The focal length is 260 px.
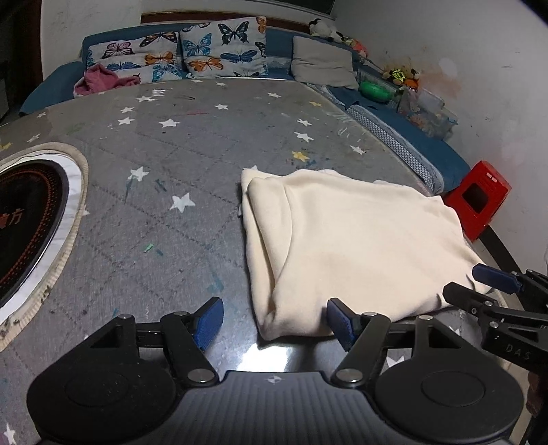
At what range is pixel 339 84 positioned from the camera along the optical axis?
1.69 m

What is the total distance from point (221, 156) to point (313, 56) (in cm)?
192.7

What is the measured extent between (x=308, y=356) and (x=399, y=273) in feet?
0.33

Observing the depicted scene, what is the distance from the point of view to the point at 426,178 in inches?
45.61

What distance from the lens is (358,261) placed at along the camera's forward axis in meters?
0.19

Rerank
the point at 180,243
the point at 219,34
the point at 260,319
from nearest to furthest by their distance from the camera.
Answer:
the point at 260,319, the point at 180,243, the point at 219,34

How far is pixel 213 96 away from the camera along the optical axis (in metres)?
0.38

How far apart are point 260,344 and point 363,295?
8.0 cm

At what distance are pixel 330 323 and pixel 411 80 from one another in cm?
226.7

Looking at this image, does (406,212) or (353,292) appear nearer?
(353,292)

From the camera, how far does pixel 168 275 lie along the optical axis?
173 mm

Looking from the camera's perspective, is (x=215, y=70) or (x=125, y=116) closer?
(x=125, y=116)

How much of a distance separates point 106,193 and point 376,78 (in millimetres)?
2261

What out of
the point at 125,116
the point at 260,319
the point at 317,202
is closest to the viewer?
the point at 260,319

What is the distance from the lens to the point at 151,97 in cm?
35.3

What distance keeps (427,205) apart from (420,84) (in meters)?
2.07

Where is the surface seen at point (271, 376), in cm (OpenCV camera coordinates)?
(-0.1, 3.6, 6.1)

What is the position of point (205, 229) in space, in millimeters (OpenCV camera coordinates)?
(-58, -9, 206)

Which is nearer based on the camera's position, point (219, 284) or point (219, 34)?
point (219, 284)

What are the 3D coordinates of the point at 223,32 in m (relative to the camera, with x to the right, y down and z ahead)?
(-0.344, -1.368, 1.231)

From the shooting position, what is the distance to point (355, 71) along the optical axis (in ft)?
6.03

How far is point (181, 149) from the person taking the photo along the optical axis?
0.27 meters

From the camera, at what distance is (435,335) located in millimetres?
79
